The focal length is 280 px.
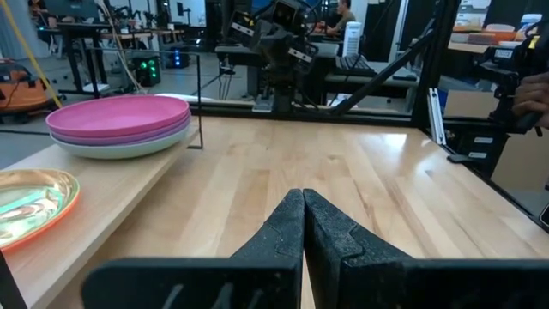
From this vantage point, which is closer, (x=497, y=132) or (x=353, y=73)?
(x=497, y=132)

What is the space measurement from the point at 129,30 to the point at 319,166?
4.427 m

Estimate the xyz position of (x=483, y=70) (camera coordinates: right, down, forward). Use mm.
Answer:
(585, -245, 779)

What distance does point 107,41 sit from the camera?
364.0 centimetres

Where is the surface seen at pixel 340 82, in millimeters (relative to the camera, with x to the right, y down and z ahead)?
(228, -268, 1001)

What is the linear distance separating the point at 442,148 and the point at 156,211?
583mm

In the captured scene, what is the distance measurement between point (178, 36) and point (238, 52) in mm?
4050

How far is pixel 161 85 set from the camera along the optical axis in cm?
369.4

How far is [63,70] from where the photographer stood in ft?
12.259

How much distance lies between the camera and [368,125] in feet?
2.396

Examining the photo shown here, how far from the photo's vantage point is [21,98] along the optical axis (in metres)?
3.109

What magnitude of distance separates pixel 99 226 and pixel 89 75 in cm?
414.7

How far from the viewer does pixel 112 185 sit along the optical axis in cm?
33.1

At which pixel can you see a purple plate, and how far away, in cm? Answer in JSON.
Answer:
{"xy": [128, 138], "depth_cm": 35.6}

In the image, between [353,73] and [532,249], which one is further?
[353,73]

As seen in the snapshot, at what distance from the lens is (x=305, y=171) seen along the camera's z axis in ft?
1.581

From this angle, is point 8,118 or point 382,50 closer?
point 8,118

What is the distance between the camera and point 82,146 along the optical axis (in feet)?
1.144
